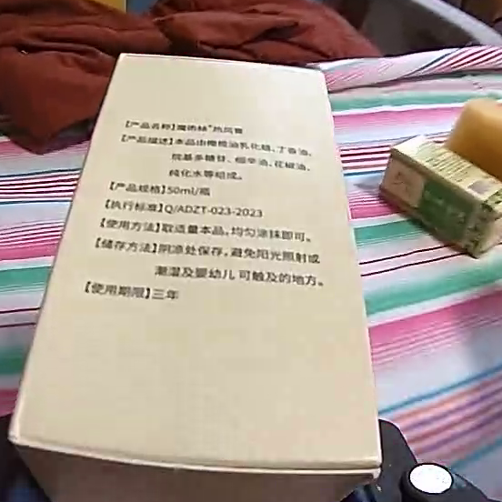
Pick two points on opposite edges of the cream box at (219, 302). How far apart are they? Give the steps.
Actual span ≈ 5.1 cm
Edges: (45, 287), (366, 315)
Span in pixels = √((366 - 45)² + (315 - 287)²) = 322 px
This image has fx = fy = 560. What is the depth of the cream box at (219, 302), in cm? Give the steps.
Depth = focal length · actual span / span in pixels = 560 · 5.1 / 322 = 8.9 cm
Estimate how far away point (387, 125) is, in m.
0.37
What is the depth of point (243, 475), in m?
0.07
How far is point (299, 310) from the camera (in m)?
0.08
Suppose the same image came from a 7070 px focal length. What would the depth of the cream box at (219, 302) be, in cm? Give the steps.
Depth = focal length · actual span / span in pixels = 7070 · 5.1 / 322 = 112.0 cm
